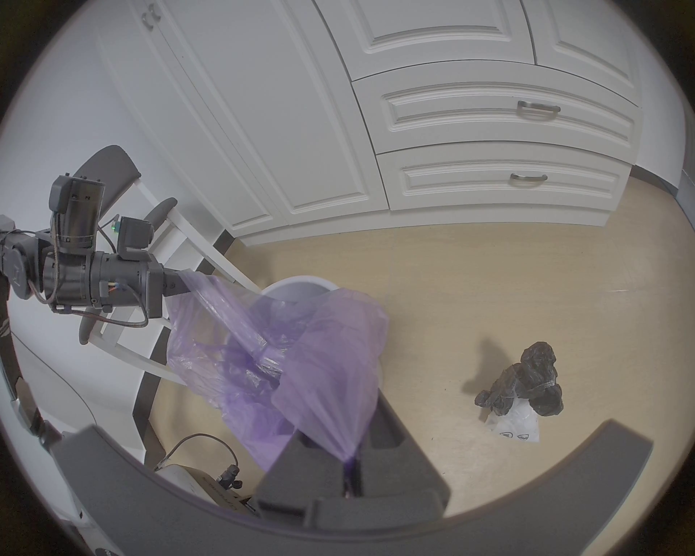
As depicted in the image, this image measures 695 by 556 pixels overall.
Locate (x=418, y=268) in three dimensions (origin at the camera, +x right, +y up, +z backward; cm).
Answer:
(19.7, 3.0, -50.0)

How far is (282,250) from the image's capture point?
2.600ft

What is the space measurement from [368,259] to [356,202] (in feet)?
0.602

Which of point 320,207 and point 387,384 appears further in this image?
point 320,207

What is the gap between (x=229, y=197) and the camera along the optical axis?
64.7cm

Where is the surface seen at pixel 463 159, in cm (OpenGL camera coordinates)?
(28.3, 29.0, -36.3)

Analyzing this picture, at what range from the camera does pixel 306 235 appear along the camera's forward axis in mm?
766

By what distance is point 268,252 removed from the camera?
0.827 m

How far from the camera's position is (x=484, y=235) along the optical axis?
1.556ft

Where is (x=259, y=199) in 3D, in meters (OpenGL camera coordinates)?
(-0.329, 0.298, -0.633)

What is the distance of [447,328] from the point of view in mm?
380

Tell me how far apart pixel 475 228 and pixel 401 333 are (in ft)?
1.321

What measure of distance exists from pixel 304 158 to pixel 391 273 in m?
0.411

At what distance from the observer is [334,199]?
0.574m

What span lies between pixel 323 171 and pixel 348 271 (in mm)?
311

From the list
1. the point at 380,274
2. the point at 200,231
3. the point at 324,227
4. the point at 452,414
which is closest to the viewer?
the point at 452,414

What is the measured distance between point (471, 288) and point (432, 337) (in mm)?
158

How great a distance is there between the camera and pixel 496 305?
0.360 meters

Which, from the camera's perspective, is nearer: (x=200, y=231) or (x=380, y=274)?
(x=380, y=274)

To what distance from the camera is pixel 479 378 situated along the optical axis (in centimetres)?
29.4

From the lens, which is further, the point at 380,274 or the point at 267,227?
the point at 267,227

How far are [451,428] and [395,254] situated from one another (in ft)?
1.513

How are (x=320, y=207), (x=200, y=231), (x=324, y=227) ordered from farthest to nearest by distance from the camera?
(x=200, y=231), (x=324, y=227), (x=320, y=207)
